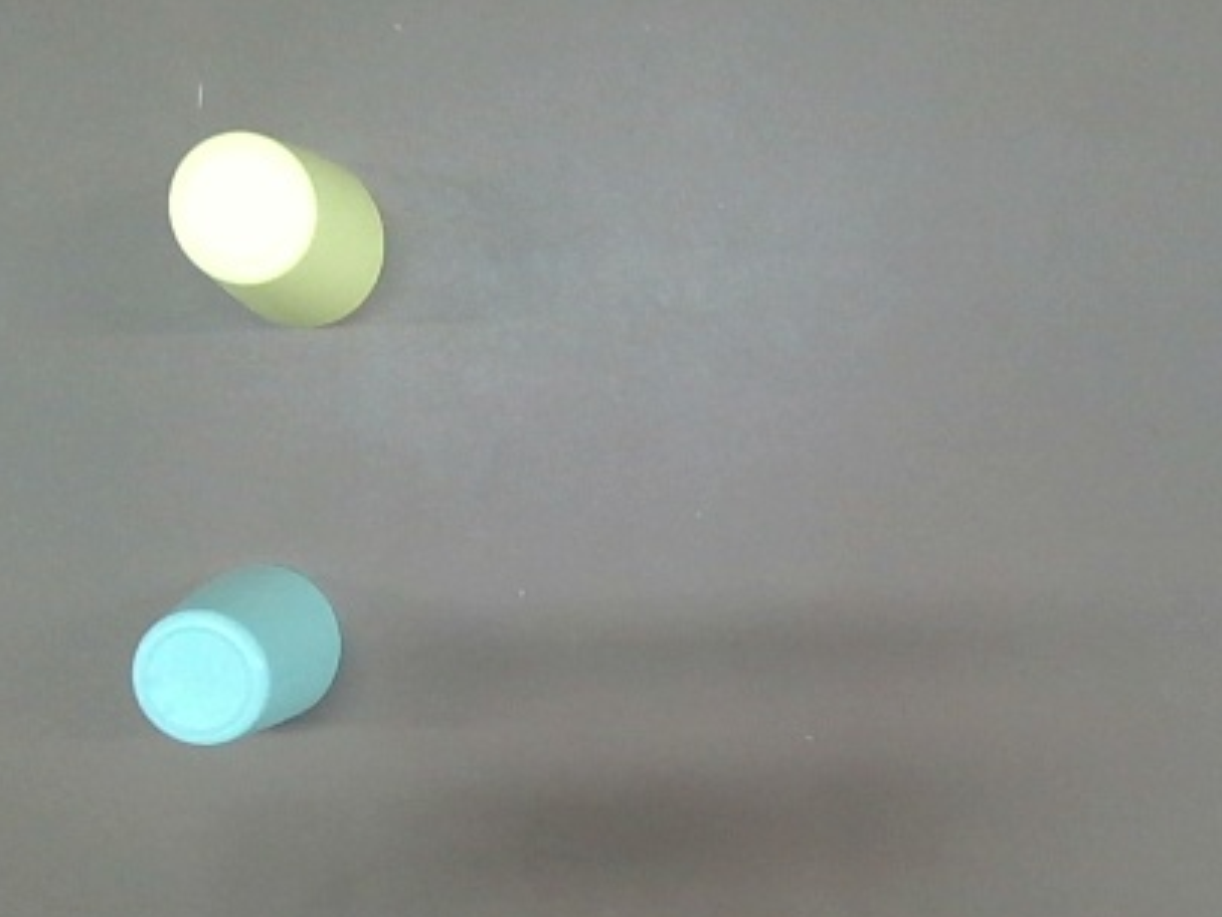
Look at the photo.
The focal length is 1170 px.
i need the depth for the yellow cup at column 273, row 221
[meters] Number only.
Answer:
0.442
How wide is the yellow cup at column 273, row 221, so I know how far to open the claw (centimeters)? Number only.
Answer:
6.2
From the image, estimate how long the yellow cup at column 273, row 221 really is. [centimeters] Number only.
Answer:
9.6
